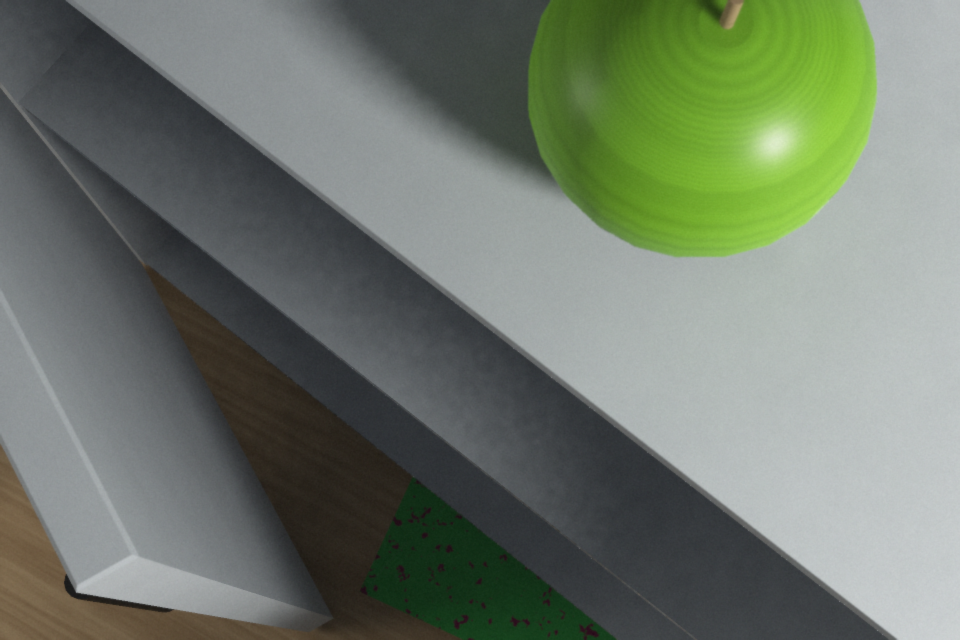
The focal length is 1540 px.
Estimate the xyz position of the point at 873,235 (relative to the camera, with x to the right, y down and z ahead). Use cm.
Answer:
(8.2, -1.8, 32.0)

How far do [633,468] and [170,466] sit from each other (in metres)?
0.180

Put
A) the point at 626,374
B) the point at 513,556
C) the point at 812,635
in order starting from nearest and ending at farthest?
the point at 626,374, the point at 812,635, the point at 513,556

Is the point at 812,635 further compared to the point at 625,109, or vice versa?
the point at 812,635

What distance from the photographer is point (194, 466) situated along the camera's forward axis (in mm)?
506

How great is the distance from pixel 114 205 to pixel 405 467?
0.197 meters

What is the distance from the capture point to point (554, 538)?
77.9 centimetres

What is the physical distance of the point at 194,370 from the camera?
0.760m

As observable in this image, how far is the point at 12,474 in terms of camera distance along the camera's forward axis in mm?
789

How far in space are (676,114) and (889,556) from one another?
0.340 feet

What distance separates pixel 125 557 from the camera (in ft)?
0.998

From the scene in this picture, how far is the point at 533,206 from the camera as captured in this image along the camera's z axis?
0.321 meters

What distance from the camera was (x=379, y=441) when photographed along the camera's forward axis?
0.789 meters

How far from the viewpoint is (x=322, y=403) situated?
0.793 metres

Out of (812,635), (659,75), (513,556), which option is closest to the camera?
(659,75)

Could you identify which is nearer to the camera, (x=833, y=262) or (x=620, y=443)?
(x=833, y=262)

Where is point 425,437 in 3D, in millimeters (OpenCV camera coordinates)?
(-28, 60, 790)

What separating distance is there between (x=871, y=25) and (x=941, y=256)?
0.173 ft

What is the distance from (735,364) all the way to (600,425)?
0.239 m

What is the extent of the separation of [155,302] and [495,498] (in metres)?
0.197

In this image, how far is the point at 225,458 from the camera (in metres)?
0.651

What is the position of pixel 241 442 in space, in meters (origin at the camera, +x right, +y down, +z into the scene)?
(-0.123, 0.063, 0.794)
